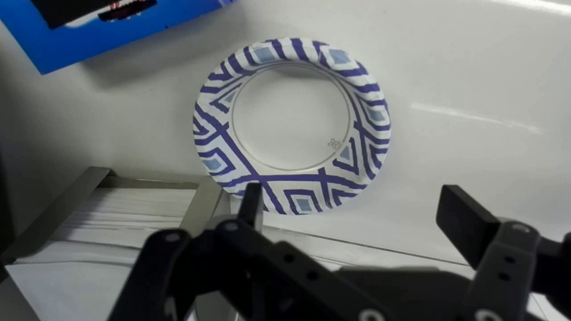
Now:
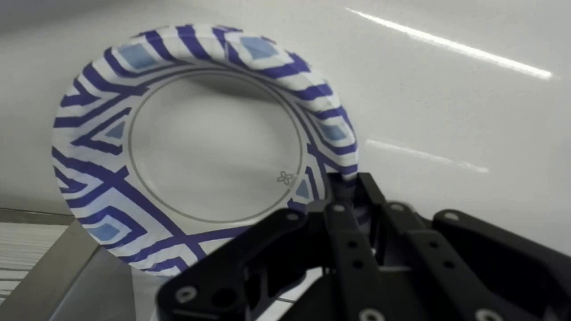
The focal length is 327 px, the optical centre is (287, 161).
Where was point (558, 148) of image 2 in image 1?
[550, 118]
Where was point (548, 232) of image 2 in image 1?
[550, 184]
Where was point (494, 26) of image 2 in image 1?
[486, 34]
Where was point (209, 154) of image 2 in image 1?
[284, 138]
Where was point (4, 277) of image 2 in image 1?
[168, 220]
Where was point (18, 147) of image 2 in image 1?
[162, 140]
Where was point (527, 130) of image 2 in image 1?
[521, 106]
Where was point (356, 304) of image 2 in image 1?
on the gripper
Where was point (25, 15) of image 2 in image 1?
[169, 58]
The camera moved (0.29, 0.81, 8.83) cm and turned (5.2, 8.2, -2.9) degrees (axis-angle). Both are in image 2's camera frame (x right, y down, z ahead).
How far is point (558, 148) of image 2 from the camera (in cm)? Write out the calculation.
Same point in image 1: (550, 118)
Lens distortion: small
With the camera's turn undone = (550, 118) rotated by (-5.2, -8.2, 2.9) degrees = (480, 161)
Parallax in x = 480 − 558 = -78 px
Pixels from centre = 480 − 287 = 193 px
Depth = (focal length × move right − pixels from centre × move ahead) / parallax = (327 × 0.29 − 193 × 8.83) / (-78) = (94.83 − 1704.19) / (-78) = -1609.36 / (-78) = 20.6 cm
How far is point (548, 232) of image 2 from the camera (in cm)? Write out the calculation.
Same point in image 1: (550, 184)
Lens distortion: small
With the camera's turn undone = (550, 184) rotated by (-5.2, -8.2, 2.9) degrees = (481, 222)
Parallax in x = 481 − 548 = -67 px
Pixels from centre = 481 − 287 = 194 px
Depth = (focal length × move right − pixels from centre × move ahead) / parallax = (327 × 0.29 − 194 × 8.83) / (-67) = (94.83 − 1713.02) / (-67) = -1618.19 / (-67) = 24.2 cm
